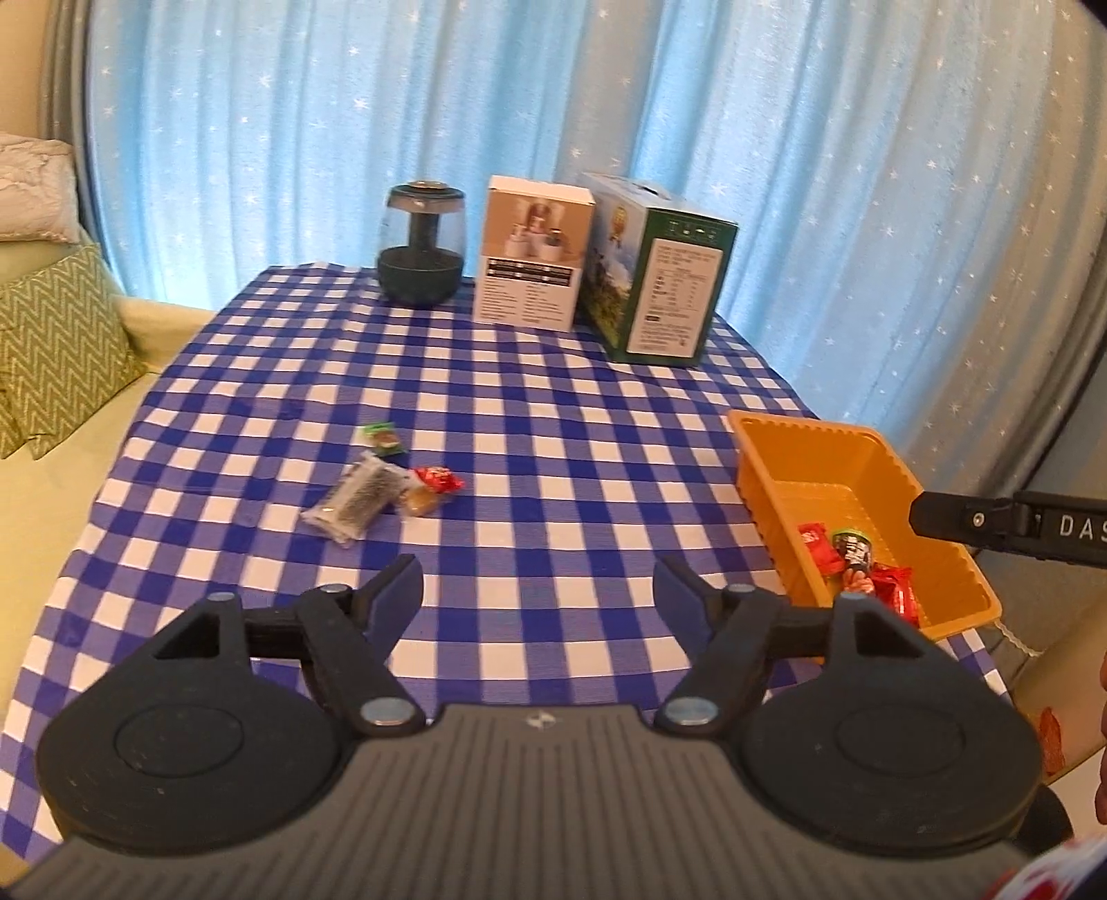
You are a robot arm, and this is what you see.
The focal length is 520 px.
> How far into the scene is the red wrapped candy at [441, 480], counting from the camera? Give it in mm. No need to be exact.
Approx. 396mm.
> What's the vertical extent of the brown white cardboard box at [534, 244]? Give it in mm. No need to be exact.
Approx. 180mm.
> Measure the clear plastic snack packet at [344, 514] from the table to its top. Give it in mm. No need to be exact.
Approx. 21mm.
